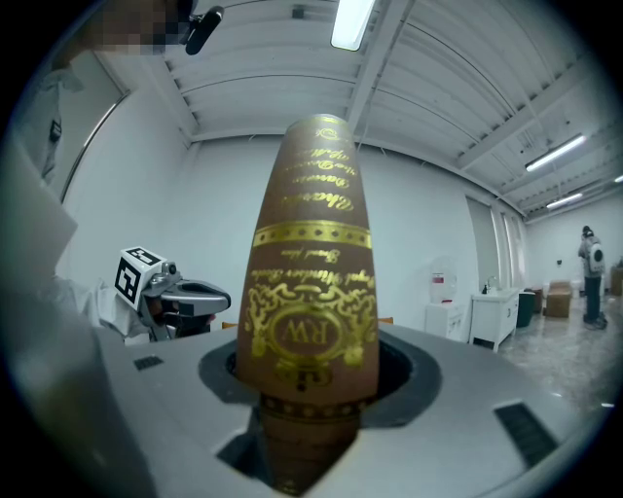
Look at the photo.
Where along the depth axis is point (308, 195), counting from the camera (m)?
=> approximately 0.07m
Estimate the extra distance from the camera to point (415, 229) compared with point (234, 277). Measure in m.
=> approximately 0.25m
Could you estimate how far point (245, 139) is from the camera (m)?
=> approximately 1.45m
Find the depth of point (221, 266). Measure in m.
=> approximately 1.20m
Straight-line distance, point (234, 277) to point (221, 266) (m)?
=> approximately 0.16m
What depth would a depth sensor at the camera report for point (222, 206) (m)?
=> approximately 1.29m
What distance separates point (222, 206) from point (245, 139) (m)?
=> approximately 0.93m
